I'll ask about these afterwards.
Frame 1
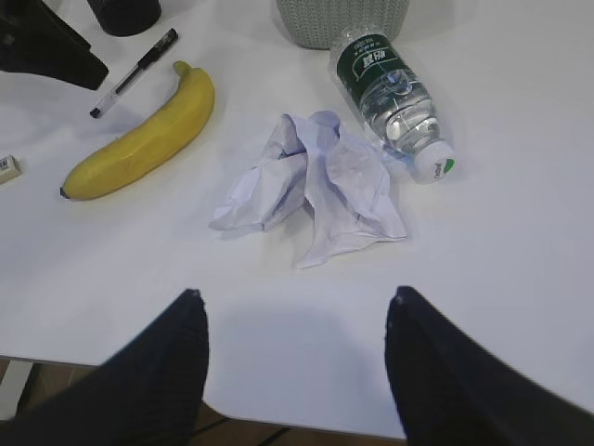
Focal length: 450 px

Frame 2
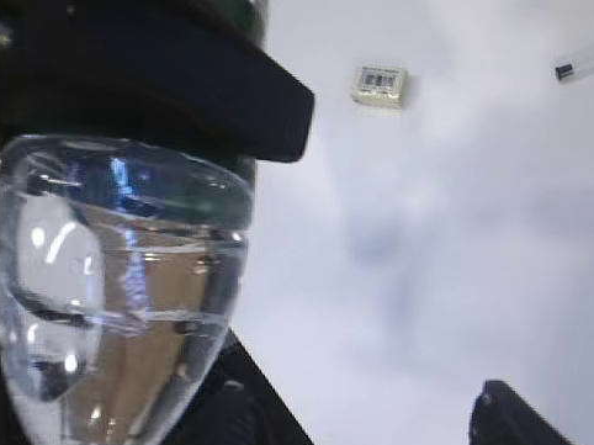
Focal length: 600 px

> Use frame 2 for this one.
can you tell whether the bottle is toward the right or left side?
Left.
